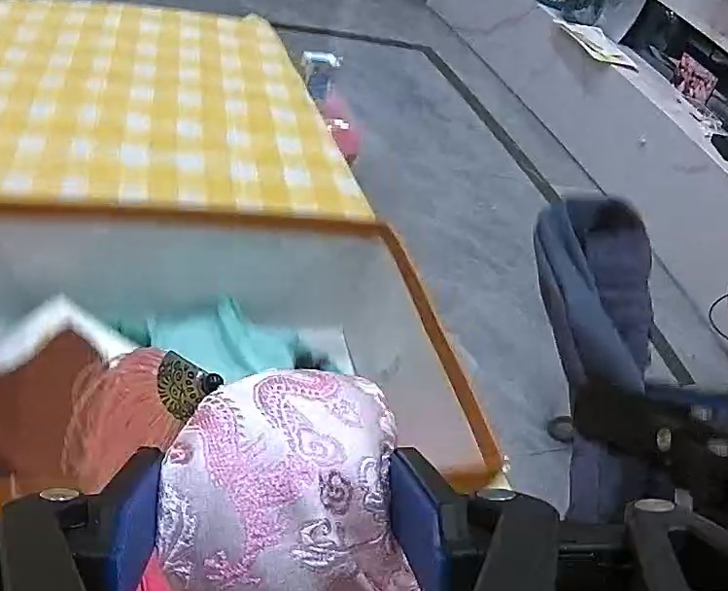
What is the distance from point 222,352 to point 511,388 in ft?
2.698

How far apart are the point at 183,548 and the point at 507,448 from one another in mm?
1042

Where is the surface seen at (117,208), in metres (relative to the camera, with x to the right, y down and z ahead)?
(-0.155, -0.055, 0.438)

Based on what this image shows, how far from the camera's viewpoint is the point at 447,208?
5.202 ft

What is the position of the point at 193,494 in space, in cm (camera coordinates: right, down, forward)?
(-3.1, 3.7, 12.9)

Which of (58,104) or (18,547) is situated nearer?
(18,547)

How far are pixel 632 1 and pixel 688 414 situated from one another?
2.190 m

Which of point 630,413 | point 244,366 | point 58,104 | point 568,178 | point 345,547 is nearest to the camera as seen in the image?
point 345,547

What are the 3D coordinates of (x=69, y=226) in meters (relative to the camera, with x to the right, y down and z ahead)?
(-0.186, -0.044, 0.434)

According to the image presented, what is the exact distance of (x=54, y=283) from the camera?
458 millimetres

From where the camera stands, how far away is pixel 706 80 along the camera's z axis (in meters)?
1.840

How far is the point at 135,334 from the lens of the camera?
48.3 centimetres

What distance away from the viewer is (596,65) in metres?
1.908

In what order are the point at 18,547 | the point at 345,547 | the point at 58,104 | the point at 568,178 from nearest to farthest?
the point at 18,547 < the point at 345,547 < the point at 58,104 < the point at 568,178

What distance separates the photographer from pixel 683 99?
1.841 meters

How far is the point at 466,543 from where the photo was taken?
0.100 metres

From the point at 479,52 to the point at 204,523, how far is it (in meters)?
2.480

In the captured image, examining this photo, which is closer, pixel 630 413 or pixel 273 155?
pixel 630 413

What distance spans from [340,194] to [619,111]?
137.8 centimetres

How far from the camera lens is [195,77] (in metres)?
0.831

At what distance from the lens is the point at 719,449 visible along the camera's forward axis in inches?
6.46

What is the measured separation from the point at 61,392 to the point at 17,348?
48 millimetres

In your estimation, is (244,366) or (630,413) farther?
(244,366)
